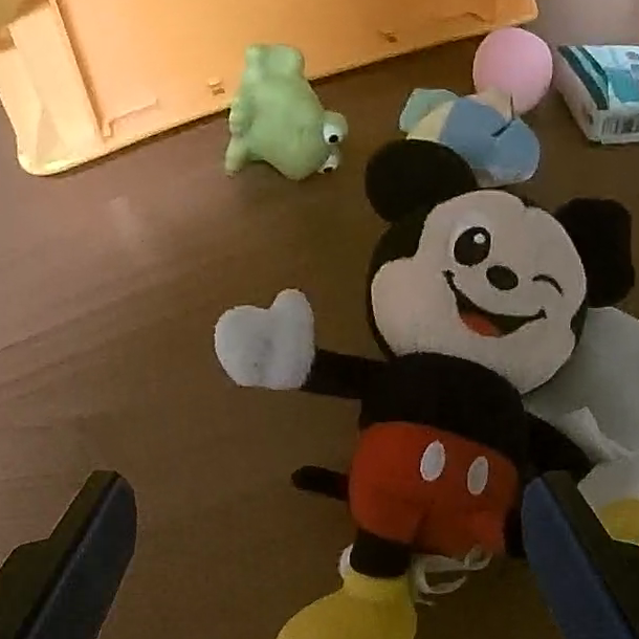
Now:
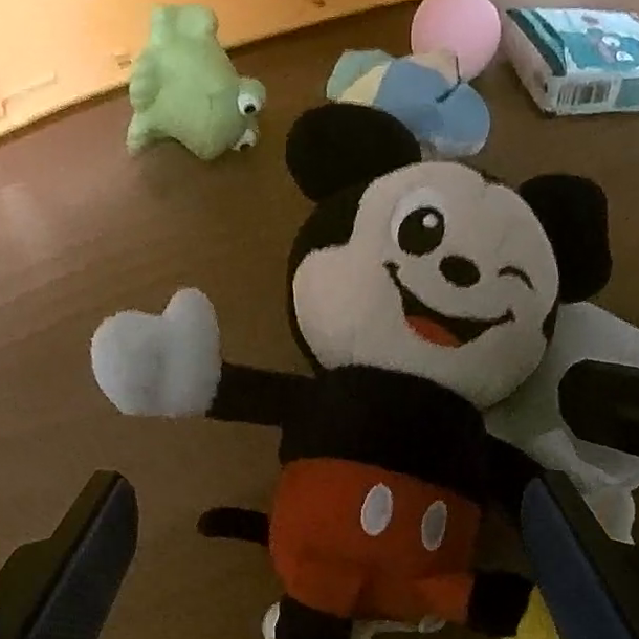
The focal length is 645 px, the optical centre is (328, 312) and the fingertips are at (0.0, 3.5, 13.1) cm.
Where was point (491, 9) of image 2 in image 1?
[544, 48]
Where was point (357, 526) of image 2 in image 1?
[417, 474]
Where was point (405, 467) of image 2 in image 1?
[456, 429]
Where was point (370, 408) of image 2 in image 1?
[430, 384]
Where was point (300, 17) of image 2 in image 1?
[375, 52]
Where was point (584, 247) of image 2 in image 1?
[610, 260]
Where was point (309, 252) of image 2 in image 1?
[384, 263]
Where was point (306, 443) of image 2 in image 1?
[380, 411]
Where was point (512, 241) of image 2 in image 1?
[546, 254]
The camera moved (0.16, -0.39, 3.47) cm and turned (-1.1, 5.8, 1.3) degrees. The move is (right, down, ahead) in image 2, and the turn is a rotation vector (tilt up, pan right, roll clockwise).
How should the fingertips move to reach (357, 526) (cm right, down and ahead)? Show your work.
In image 1: (417, 474)
Lens distortion: small
Without the rotation = (417, 474) rotated by (1.1, -5.8, -1.3) degrees = (354, 458)
Parallax in y = 458 − 526 = -68 px
Pixels from centre = 458 − 312 = 146 px
Depth = (focal length × move down − pixels from centre × move ahead) / parallax = (645 × (-0.39) − 146 × 3.47) / (-68) = (-251.55 − 506.62) / (-68) = -758.17 / (-68) = 11.1 cm
Right of the camera ≈ 0.5 cm
Down from the camera ≈ 3.9 cm
Offset = (right, down, depth) − fingertips = (0.5, 3.9, 11.1) − (0.0, 3.5, 13.1) = (0.5, 0.4, -2.0) cm
Between the fingers? yes
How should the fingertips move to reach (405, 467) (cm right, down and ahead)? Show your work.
In image 1: (456, 429)
Lens distortion: small
Without the rotation = (456, 429) rotated by (1.1, -5.8, -1.3) degrees = (391, 412)
Parallax in y = 412 − 467 = -55 px
Pixels from centre = 412 − 312 = 100 px
Depth = (focal length × move down − pixels from centre × move ahead) / parallax = (645 × (-0.39) − 100 × 3.47) / (-55) = (-251.55 − 347) / (-55) = -598.55 / (-55) = 10.9 cm
Right of the camera = (x − centre x) × depth / focal length = (405 − 328) × 10.9 / 645 = 1.3 cm
Down from the camera = (y − centre y) × depth / focal length = (467 − 312) × 10.9 / 645 = 2.6 cm
Offset = (right, down, depth) − fingertips = (1.3, 2.6, 10.9) − (0.0, 3.5, 13.1) = (1.3, -0.9, -2.2) cm
Between the fingers? maybe
